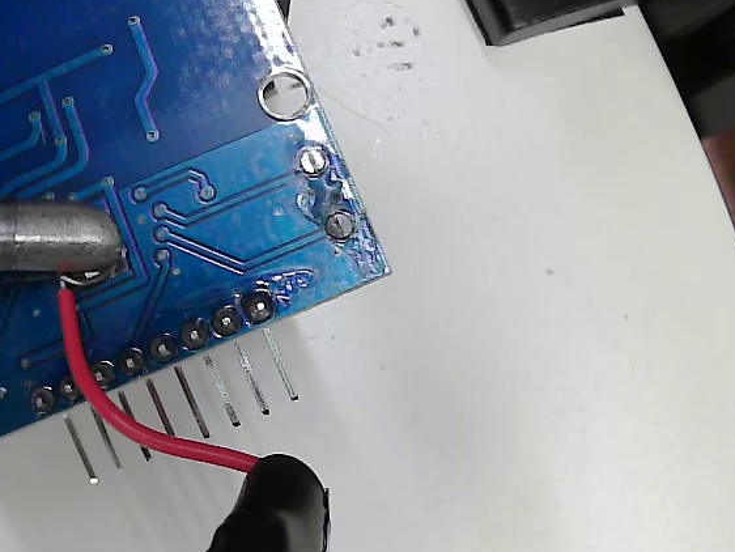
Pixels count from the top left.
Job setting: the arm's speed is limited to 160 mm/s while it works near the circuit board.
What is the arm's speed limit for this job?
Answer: 160 mm/s
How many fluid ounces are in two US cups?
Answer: 16 fluid ounces
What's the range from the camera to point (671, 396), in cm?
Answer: approx. 22.5 centimetres
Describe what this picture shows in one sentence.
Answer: A blue circuit board with a row of metal pins lies over a white surface, with a rounded grey metal piece over it and a red wire running to a black part at the bottom.
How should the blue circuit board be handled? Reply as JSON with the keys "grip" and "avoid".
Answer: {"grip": "hold it gently by its bare edges", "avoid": "bending the metal pins or pulling on the wire"}
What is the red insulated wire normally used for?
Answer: It is normally used to carry electric current between two points in a circuit.
